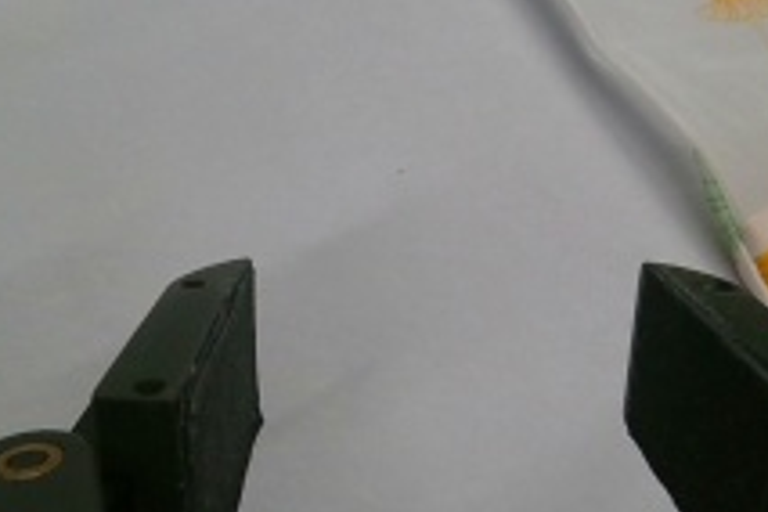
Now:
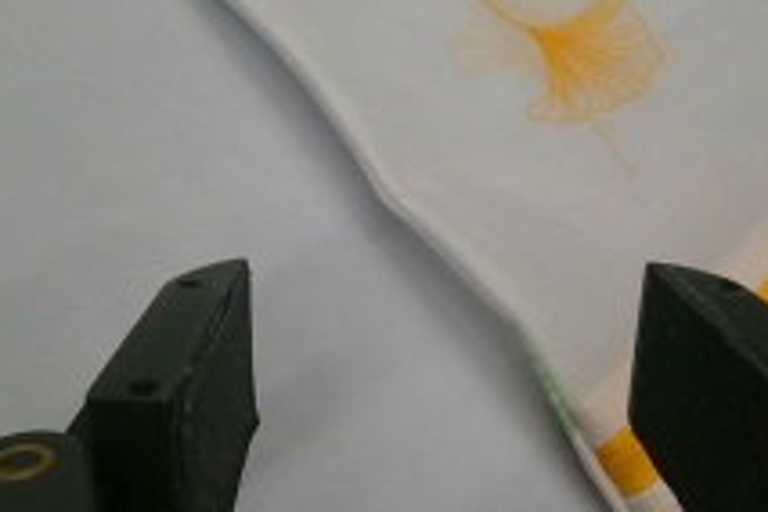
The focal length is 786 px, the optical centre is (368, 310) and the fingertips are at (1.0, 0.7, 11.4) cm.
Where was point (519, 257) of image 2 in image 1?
[695, 110]
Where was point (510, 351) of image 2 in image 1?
[681, 181]
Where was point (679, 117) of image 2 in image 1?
out of view
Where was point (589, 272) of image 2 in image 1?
[752, 129]
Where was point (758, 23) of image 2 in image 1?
out of view
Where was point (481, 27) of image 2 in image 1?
out of view
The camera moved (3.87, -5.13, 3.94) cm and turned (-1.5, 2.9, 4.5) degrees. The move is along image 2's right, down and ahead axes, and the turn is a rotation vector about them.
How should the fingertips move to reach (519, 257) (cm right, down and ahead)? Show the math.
In image 1: (695, 110)
Lens distortion: small
Corrected for the turn = (695, 110) rotated by (1.5, -2.9, -4.5) degrees = (634, 69)
Disparity in y = 69 - 257 = -188 px
Pixels from centre = 69 - 310 = -241 px
Depth = (focal length * move down - pixels from centre * move ahead) / disparity = (786 * (-5.13) - (-241) * 3.94) / (-188) = (-4032.18 - (-949.54)) / (-188) = -3082.64 / (-188) = 16.4 cm
Right of the camera = (x - centre x) * depth / focal length = (519 - 368) * 16.4 / 786 = 3.2 cm
Down from the camera = (y - centre y) * depth / focal length = (257 - 310) * 16.4 / 786 = -1.1 cm
From the fingertips = (right, down, depth) - fingertips = (3.2, -1.1, 16.4) - (1.0, 0.7, 11.4) = (2.2, -1.8, 5.0) cm
Between the fingers? no
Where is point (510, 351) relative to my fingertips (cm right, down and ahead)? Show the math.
In image 1: (681, 181)
Lens distortion: small
Corrected for the turn = (681, 181) rotated by (1.5, -2.9, -4.5) degrees = (626, 140)
Disparity in y = 140 - 351 = -211 px
Pixels from centre = 140 - 310 = -170 px
Depth = (focal length * move down - pixels from centre * move ahead) / disparity = (786 * (-5.13) - (-170) * 3.94) / (-211) = (-4032.18 - (-669.8)) / (-211) = -3362.38 / (-211) = 15.9 cm
Right of the camera = (x - centre x) * depth / focal length = (510 - 368) * 15.9 / 786 = 2.9 cm
Down from the camera = (y - centre y) * depth / focal length = (351 - 310) * 15.9 / 786 = 0.8 cm
From the fingertips = (right, down, depth) - fingertips = (2.9, 0.8, 15.9) - (1.0, 0.7, 11.4) = (1.9, 0.1, 4.5) cm
Between the fingers? no
